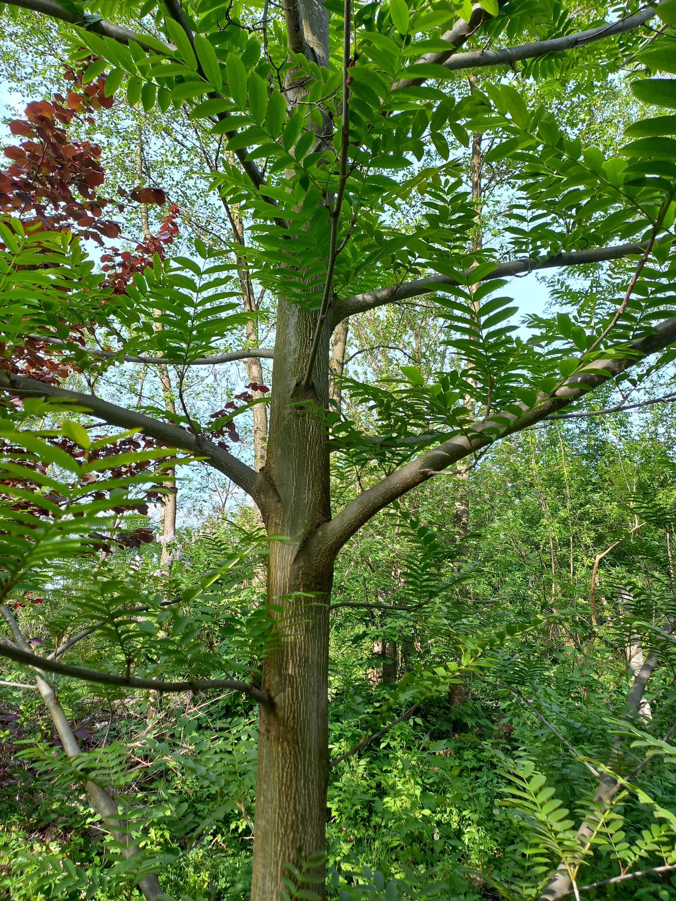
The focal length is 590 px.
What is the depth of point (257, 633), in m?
1.186
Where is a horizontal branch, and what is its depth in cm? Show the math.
Location: (498, 273)
Edges: (335, 305), (644, 243)
Size in pixels = sqrt((644 - 335)**2 + (305 - 243)**2) = 315 px
Physical size ~ 82.7 cm
Depth = focal length * physical size / size in pixels = 590 * 82.7 / 315 = 154.9 cm
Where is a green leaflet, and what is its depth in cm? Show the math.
Location: (236, 79)
Edges: (232, 53), (242, 108)
Size in pixels = sqrt((242 - 232)**2 + (108 - 53)**2) = 56 px
Physical size ~ 8.7 cm
Depth = focal length * physical size / size in pixels = 590 * 8.7 / 56 = 91.7 cm
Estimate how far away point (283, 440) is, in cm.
154.7
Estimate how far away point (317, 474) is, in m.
1.526
